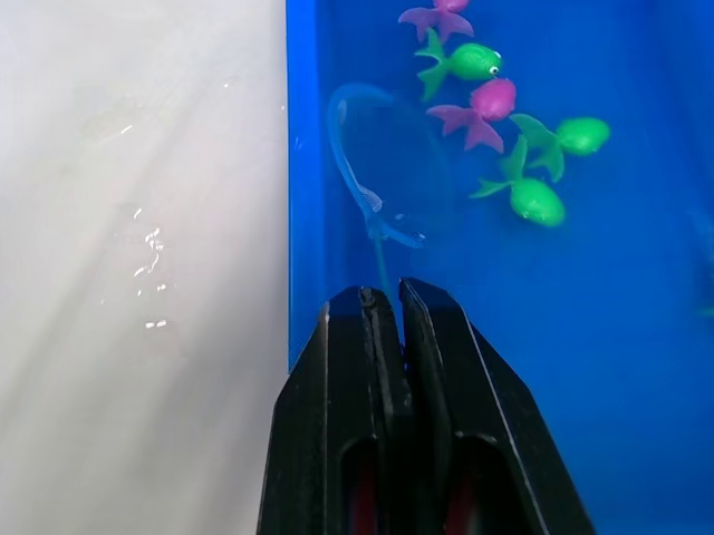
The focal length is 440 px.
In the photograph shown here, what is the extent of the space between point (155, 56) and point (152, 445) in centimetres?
20.7

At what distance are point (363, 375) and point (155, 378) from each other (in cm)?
15.2

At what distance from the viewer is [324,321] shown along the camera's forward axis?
7.3cm

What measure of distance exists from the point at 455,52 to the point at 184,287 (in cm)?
16.1

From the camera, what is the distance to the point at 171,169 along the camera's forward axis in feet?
0.724

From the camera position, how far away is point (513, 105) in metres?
0.189

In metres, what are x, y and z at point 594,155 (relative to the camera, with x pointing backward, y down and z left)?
(-0.184, -0.046, -0.101)

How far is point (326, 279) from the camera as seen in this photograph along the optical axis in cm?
11.9

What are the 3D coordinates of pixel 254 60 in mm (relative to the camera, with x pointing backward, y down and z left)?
(-239, -112, 56)

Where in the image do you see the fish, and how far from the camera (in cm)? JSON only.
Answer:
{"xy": [481, 110], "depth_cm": 18.4}

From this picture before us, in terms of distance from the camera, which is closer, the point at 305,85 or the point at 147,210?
the point at 305,85

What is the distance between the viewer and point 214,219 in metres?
0.209

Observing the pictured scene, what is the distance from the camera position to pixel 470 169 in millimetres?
182

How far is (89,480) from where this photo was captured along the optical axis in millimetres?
171

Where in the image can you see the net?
[379, 166]

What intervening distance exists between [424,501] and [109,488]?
161 mm

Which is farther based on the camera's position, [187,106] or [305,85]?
[187,106]

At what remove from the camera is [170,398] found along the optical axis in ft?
0.592
